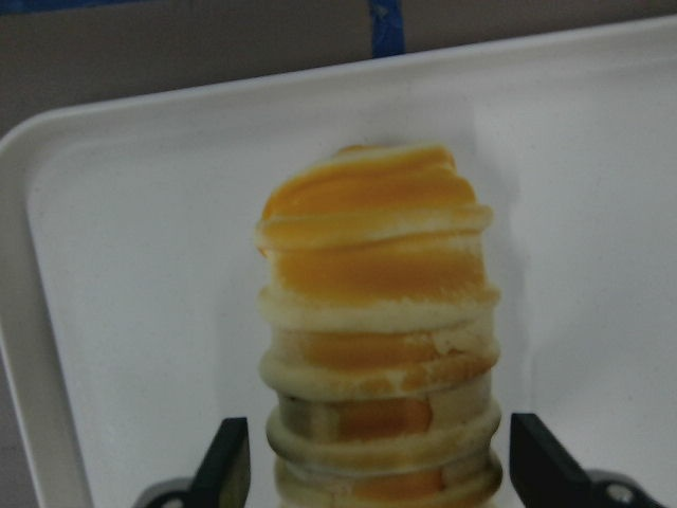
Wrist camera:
**What depth would a depth sensor at the camera report for the surface at [453, 251]?
A) 123 millimetres B) 26 millimetres C) 57 millimetres D) 270 millimetres**
A

**Which object lies further away from the lens, the surface at [217, 489] or the surface at [69, 232]?
A) the surface at [217, 489] B) the surface at [69, 232]**
B

**Could you estimate how far the surface at [573, 316] is from the camera?
A) 160 millimetres B) 79 millimetres**
A

**Tell me the distance from the camera to the surface at [125, 455].
A) 362 millimetres B) 80 millimetres C) 171 millimetres**
C

**Kindly provide the distance between the surface at [217, 489] and the surface at [125, 455].
A) 77 millimetres B) 125 millimetres**
A

**How far from the camera would you say the surface at [488, 323] is?
A) 36 millimetres B) 68 millimetres C) 129 millimetres**
C

**Q: distance between the surface at [453, 251] and the surface at [69, 232]?
A) 122 millimetres B) 235 millimetres**
A

**From this vantage point, how far off is the surface at [582, 162]?
A) 82 millimetres B) 153 millimetres**
B

